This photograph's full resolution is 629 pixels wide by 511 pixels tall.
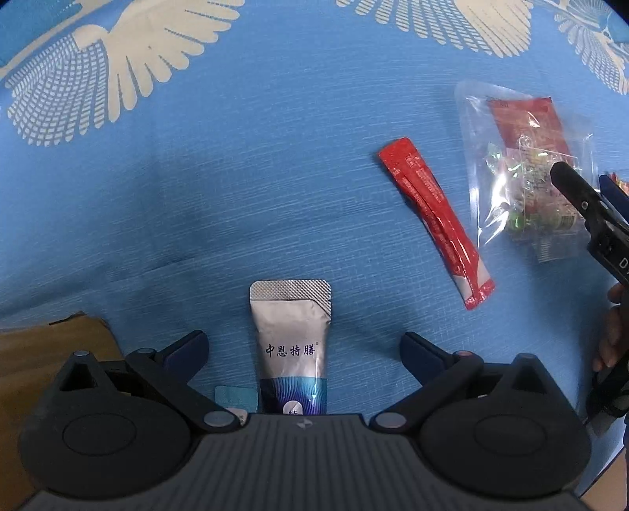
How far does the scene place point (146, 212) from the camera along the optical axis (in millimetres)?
143

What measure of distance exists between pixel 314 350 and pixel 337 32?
0.197 meters

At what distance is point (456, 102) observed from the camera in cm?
14.9

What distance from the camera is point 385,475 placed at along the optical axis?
4.0 cm

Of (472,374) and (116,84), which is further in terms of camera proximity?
(116,84)

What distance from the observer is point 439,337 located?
0.466 feet

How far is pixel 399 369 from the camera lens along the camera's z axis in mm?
141

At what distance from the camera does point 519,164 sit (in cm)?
14.6

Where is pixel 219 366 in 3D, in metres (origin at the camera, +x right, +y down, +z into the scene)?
(-0.045, 0.054, 0.139)

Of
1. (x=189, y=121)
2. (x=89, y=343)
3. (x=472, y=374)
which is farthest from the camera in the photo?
(x=189, y=121)

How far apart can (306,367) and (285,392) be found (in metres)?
0.016

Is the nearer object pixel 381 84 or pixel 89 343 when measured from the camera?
pixel 89 343

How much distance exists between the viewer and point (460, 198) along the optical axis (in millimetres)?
146

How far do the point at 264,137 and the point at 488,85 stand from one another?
16.5cm

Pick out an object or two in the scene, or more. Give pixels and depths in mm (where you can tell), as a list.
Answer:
- red stick pack (436, 220): 143 mm
- small light-blue sachet (236, 396): 138 mm
- cardboard box (43, 341)
- candy bag (518, 157): 146 mm

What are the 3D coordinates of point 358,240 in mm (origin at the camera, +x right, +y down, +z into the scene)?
(26, -11, 144)

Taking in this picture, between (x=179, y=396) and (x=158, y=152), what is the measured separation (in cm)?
13.6

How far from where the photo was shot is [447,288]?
0.471 ft
